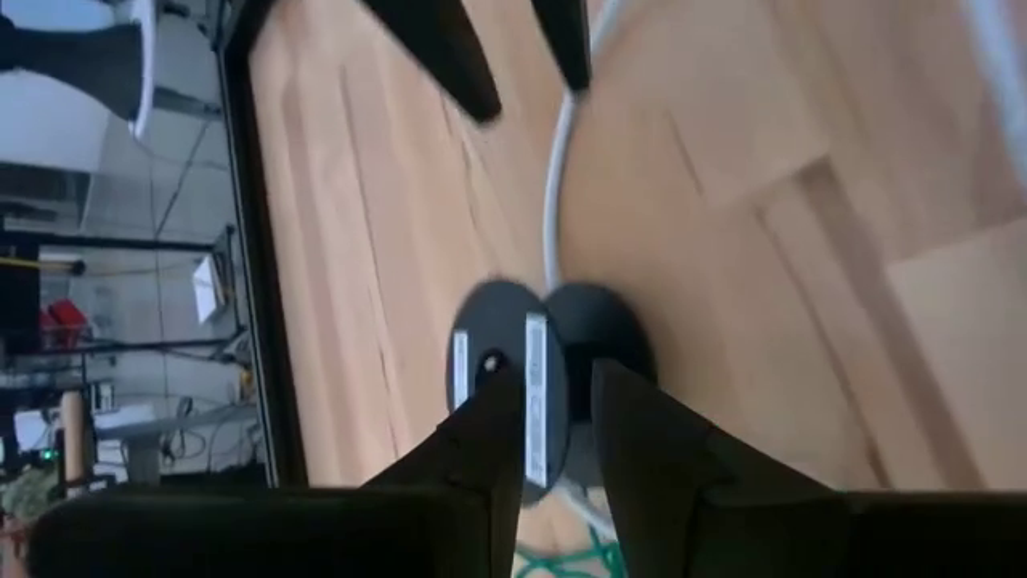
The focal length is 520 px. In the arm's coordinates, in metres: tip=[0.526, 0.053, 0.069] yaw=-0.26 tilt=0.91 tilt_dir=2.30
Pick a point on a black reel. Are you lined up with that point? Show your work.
Black reel: pixel (543, 337)
Going straight down, the gripper lands at: (710, 373)
Gap right in the image: about -0.021 m
Gap up in the image: about 0.010 m
Image right, in the arm's axes = (cos(yaw), sin(yaw)) = (cos(-0.26), sin(-0.26)) = (0.966, -0.257)
Image up, in the arm's axes = (-sin(yaw), cos(yaw)) = (0.257, 0.966)
Move = gap right * image right + gap up * image up = -0.021 * (0.966, -0.257) + 0.010 * (0.257, 0.966) = (-0.018, 0.015) m
New position = tip + move = (0.526, 0.053) + (-0.018, 0.015) = (0.508, 0.068) m
Distance to move = sqrt((-0.018)^2 + 0.015^2) = 0.023 m
Lined up (within 0.02 m)? 0.023 >= 0.02, so no
